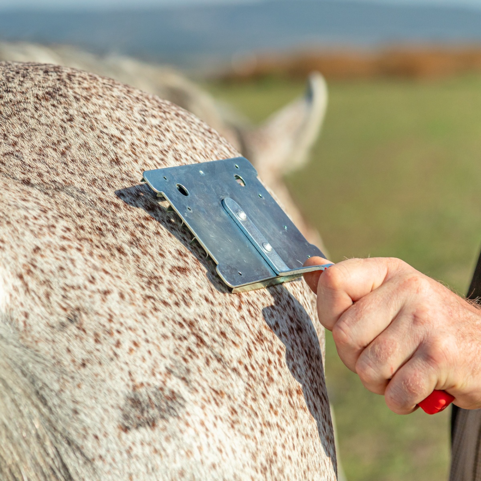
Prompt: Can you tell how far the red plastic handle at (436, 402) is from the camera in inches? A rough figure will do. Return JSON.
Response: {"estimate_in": 24}

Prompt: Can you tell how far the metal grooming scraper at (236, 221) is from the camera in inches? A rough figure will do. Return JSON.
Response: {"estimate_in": 24}

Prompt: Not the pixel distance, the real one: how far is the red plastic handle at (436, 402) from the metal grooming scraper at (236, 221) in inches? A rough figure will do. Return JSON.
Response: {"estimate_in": 8}

